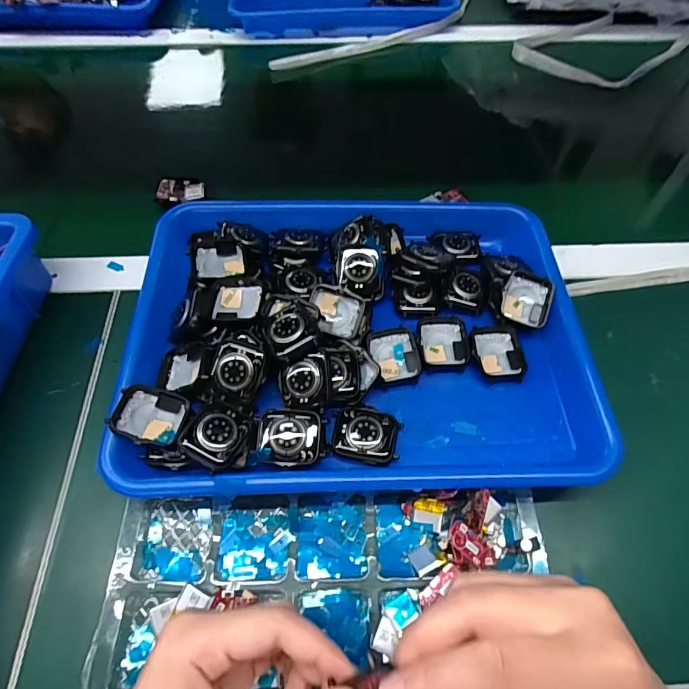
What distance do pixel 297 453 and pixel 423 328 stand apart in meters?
0.137

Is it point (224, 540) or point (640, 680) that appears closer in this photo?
point (640, 680)

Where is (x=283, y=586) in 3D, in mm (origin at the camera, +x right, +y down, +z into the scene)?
(-36, 143, 260)

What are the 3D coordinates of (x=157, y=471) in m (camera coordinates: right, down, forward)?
(-0.119, 0.081, 0.281)

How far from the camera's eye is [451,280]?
352mm

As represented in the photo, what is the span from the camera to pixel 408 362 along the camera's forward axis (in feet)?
1.062

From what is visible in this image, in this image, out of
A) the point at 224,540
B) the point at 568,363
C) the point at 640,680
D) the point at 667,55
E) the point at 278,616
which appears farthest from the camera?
the point at 667,55

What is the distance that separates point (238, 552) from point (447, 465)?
14.4 centimetres

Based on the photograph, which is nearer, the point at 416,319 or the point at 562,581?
the point at 562,581

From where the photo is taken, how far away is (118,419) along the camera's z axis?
10.79 inches

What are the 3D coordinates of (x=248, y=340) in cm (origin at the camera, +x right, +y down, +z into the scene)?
(-6.6, -0.3, 30.2)

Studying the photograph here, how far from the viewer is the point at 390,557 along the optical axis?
275 millimetres

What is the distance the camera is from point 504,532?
0.938 ft

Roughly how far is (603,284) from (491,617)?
0.316 m

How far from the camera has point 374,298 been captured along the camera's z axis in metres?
0.348

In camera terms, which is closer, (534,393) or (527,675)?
(527,675)

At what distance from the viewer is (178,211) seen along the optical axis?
0.366m

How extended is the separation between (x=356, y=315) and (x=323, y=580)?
0.592 ft

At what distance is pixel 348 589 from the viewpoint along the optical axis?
26.6 centimetres

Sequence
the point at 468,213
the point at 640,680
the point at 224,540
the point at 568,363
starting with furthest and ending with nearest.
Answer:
1. the point at 468,213
2. the point at 568,363
3. the point at 224,540
4. the point at 640,680

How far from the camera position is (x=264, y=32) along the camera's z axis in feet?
2.055

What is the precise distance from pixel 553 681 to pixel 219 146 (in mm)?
1423

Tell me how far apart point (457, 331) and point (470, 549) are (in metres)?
0.153
